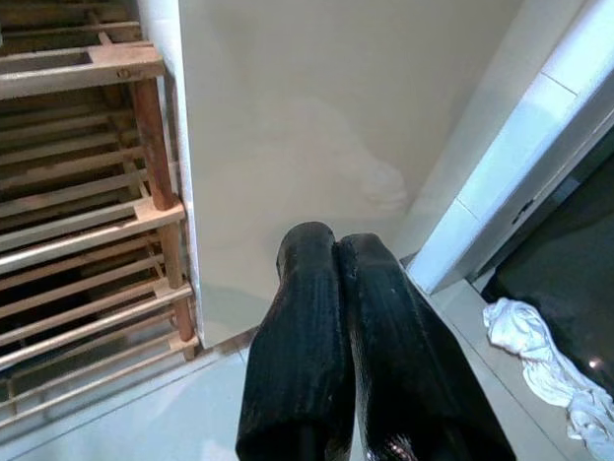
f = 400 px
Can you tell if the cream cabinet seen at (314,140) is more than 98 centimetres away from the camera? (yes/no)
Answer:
no
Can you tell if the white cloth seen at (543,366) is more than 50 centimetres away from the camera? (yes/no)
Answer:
yes
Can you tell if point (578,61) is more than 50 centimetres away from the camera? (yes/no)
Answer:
yes
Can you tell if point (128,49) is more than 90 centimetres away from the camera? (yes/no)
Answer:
no
